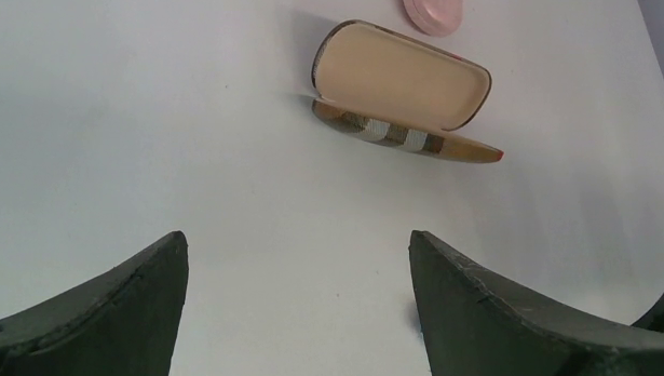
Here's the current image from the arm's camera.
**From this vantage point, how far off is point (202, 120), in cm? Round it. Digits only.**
28

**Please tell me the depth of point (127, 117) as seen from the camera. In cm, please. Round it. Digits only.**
26

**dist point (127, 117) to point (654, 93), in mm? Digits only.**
744

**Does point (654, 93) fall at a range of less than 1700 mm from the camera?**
yes

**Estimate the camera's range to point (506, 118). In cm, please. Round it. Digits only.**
47

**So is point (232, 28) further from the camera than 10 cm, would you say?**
yes

